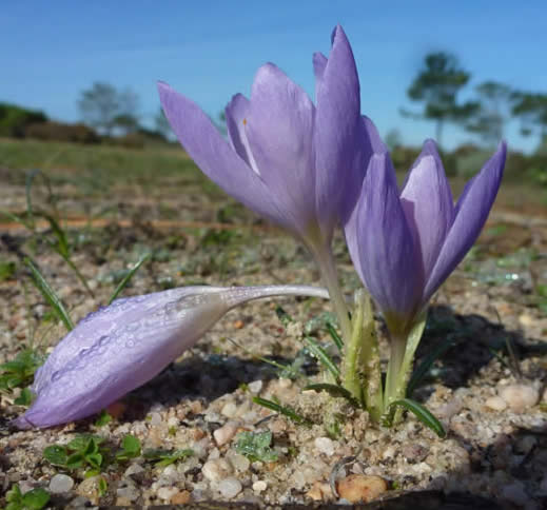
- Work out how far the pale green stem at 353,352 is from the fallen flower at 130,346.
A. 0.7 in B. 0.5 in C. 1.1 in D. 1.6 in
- D.
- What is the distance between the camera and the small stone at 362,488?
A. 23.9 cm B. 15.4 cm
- B.
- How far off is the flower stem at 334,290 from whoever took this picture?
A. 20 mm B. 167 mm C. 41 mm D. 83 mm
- B.
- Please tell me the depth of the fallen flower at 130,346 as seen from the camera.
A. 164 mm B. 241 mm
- A.
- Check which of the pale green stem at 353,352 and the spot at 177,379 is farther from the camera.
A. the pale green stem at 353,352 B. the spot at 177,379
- B.
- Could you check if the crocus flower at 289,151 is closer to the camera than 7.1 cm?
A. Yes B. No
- B.
